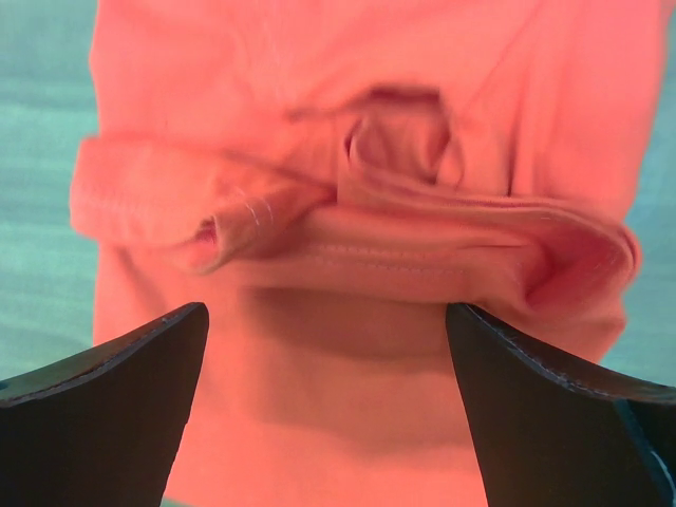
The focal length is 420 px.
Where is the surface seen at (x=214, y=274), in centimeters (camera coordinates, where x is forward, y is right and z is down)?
(18.2, -5.5, 0.8)

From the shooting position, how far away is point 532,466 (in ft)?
0.274

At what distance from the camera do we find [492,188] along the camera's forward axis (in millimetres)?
155

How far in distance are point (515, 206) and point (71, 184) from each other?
0.195 metres

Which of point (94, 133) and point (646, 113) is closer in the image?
point (646, 113)

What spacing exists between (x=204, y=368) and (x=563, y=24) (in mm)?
200

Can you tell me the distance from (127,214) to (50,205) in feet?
0.196

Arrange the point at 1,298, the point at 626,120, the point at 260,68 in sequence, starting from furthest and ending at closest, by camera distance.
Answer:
the point at 1,298
the point at 260,68
the point at 626,120

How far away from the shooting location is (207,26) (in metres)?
0.169

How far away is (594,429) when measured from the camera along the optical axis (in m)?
0.063

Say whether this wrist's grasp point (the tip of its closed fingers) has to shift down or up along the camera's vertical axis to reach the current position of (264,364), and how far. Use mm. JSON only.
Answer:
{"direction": "down", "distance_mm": 30}

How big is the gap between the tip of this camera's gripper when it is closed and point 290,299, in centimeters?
3.6

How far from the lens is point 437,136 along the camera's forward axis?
0.163 meters

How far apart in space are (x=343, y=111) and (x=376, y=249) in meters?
0.057

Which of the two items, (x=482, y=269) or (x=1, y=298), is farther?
(x=1, y=298)

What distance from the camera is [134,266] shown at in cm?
19.1

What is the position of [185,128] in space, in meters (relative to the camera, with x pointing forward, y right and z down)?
(0.173, -0.065, -0.053)

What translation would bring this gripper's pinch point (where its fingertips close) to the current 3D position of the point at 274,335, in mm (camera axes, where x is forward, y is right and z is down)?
(38, -24, 16)

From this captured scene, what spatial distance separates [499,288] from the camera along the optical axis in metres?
0.153

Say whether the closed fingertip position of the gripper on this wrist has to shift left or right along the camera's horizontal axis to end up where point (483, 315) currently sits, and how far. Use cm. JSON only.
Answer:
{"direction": "right", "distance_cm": 4.7}

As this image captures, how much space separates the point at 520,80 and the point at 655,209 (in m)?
0.069

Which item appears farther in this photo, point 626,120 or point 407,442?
point 407,442

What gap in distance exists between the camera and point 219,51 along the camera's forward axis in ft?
0.557

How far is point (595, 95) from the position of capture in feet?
0.473

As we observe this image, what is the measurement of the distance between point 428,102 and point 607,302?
10.1 centimetres

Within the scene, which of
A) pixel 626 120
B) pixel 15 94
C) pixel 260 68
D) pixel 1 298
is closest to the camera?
pixel 626 120

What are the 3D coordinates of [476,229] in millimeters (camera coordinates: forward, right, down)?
(156, 51, -10)
